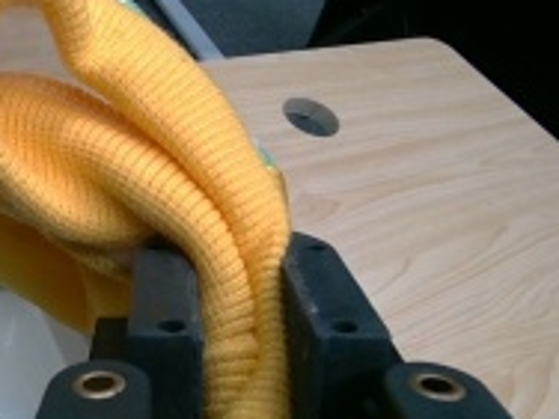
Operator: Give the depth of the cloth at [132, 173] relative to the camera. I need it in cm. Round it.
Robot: 9 cm
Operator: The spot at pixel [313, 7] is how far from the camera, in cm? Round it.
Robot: 229 cm
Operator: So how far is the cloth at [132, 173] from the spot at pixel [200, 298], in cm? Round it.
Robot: 2 cm
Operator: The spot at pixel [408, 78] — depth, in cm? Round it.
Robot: 65 cm
